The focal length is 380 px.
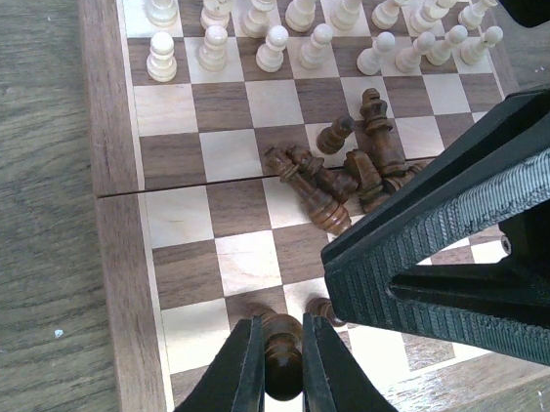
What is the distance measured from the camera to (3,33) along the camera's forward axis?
0.718 ft

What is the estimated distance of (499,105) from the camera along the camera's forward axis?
4.45 inches

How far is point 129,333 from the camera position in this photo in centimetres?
17.8

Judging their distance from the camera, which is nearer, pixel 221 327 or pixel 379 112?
pixel 221 327

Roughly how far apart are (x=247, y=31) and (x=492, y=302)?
197 millimetres

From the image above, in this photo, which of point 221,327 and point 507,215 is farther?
point 221,327

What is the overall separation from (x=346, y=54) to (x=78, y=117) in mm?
167

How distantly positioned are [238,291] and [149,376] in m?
0.055

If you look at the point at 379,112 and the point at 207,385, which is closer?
the point at 207,385

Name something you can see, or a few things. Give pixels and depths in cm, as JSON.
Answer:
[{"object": "board", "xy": [111, 80], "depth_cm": 20.2}, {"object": "grained wooden table", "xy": [23, 158], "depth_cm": 20.7}, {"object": "dark chessman", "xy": [282, 358], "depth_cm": 9.3}]

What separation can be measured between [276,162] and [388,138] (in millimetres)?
72

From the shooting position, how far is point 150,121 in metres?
0.202

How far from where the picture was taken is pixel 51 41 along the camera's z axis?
0.736ft

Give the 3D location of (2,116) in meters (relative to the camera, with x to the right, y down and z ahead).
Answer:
(-0.149, -0.049, 0.209)

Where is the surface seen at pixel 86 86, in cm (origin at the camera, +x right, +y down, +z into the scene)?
(-9.8, -6.2, 19.8)

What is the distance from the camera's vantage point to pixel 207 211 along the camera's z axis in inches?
7.81

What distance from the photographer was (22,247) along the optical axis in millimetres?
197

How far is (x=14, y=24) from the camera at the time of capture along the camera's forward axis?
221 millimetres
